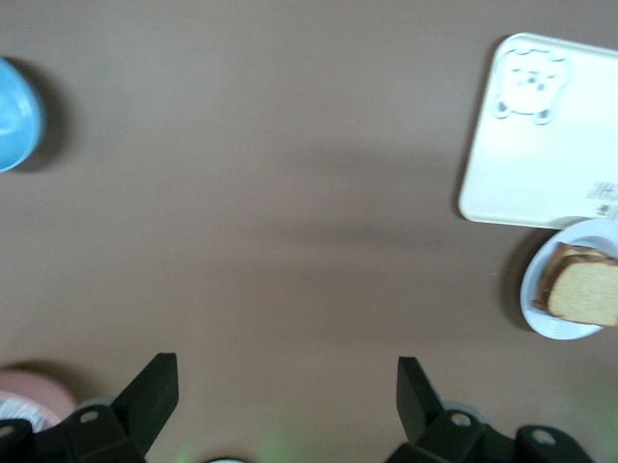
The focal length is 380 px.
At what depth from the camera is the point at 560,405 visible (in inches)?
28.74

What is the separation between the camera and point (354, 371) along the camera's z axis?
0.631 m

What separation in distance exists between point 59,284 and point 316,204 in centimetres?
37.3

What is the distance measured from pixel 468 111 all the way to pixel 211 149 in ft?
1.191

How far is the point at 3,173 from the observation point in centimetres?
46.2

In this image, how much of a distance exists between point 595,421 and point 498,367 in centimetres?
28.6

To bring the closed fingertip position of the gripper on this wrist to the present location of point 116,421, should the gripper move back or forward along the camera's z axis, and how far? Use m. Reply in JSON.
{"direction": "back", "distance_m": 0.061}

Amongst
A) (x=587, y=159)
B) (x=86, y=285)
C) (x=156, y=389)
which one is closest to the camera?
(x=156, y=389)

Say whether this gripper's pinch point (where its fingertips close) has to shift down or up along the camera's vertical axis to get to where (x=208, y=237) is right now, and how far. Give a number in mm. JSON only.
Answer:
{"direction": "up", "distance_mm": 59}

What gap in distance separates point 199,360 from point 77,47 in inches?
17.73

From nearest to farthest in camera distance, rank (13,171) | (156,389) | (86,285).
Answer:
1. (156,389)
2. (13,171)
3. (86,285)

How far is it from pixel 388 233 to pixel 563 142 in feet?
0.993

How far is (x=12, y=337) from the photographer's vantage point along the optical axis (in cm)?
52.5

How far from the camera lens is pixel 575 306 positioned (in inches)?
22.81

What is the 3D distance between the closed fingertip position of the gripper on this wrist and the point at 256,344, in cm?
44.4

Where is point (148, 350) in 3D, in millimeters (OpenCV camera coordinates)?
(-248, 174, 563)

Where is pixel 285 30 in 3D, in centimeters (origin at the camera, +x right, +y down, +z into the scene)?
(-3.4, -25.6, 46.4)

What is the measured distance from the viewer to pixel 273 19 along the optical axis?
45.8 cm

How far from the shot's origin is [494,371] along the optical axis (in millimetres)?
679

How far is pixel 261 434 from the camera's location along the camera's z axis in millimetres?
639

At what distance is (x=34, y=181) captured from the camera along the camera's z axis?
1.543ft

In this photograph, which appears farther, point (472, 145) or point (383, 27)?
point (472, 145)

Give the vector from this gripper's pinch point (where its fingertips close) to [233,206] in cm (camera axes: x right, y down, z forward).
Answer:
(-9.9, -10.2, 35.4)

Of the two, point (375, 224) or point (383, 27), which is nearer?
point (383, 27)

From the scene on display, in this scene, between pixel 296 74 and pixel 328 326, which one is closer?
pixel 296 74

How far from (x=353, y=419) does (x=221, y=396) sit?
0.236 m

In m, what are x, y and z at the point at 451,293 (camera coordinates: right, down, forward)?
(0.229, 0.096, 0.615)
